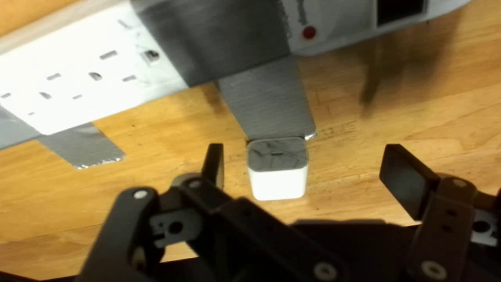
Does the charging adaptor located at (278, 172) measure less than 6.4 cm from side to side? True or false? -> True.
